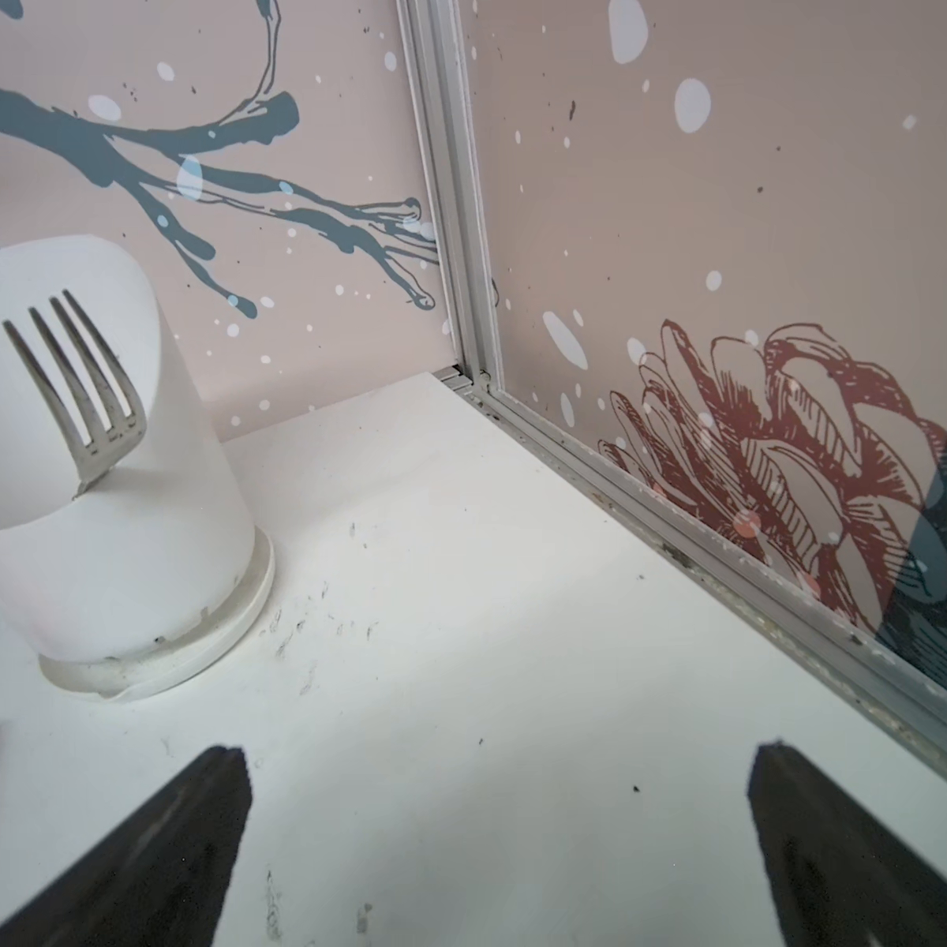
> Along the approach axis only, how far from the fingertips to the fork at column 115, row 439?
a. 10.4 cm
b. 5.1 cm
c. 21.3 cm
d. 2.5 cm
a
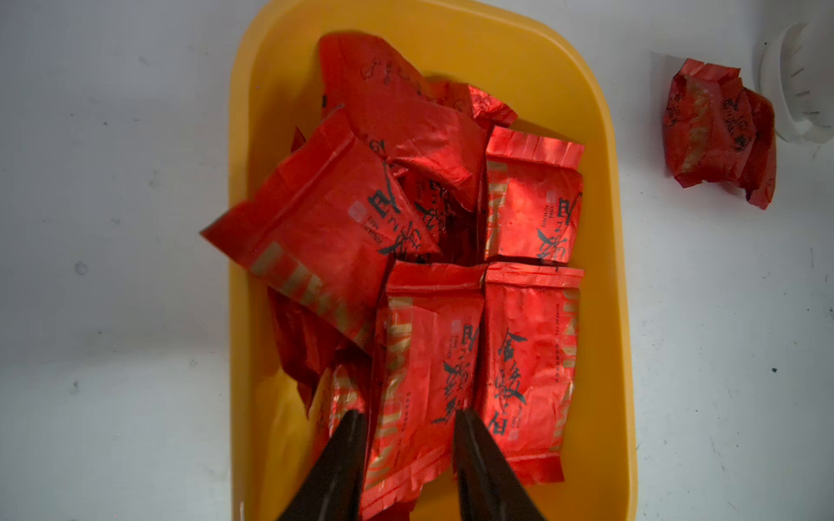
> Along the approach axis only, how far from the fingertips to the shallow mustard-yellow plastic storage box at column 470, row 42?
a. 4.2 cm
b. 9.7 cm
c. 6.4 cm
b
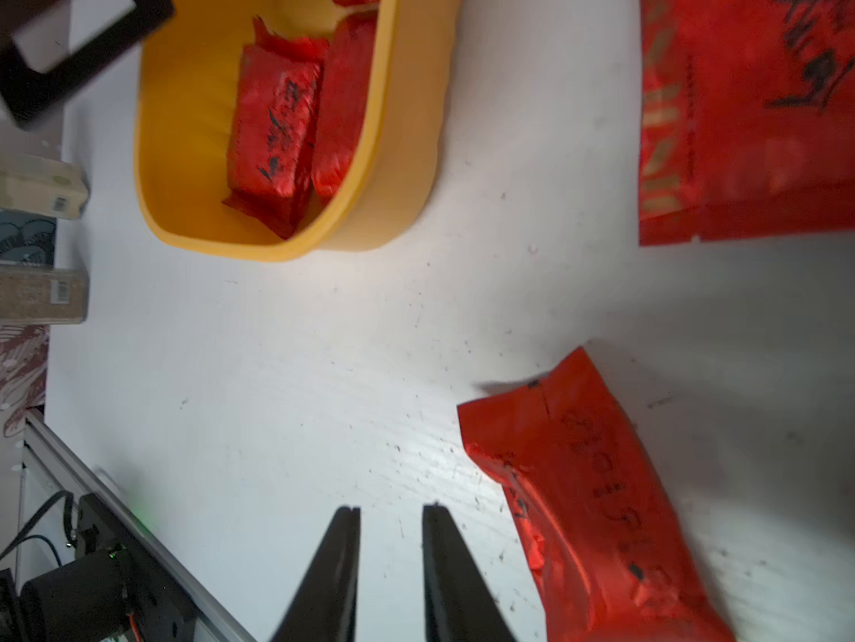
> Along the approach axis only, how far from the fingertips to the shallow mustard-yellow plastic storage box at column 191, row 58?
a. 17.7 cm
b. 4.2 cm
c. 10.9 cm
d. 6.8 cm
a
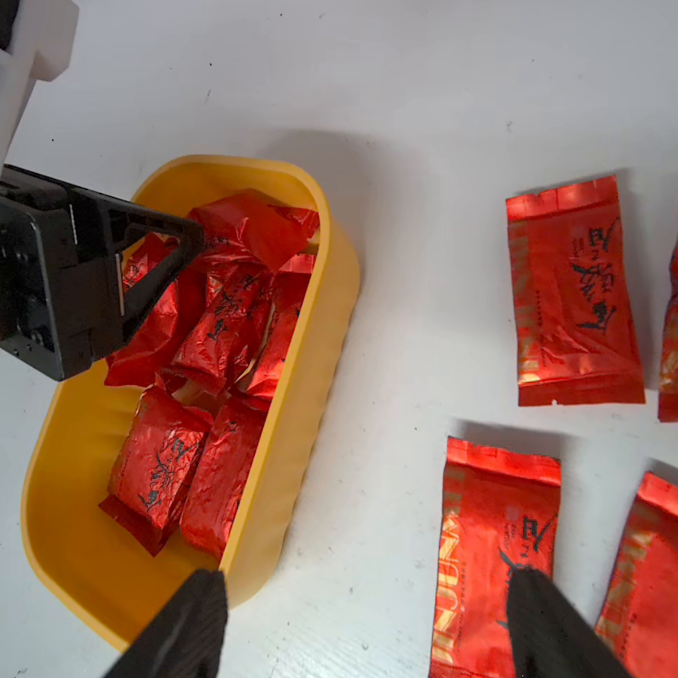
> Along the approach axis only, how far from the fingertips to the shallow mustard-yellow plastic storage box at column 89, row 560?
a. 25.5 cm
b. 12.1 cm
b
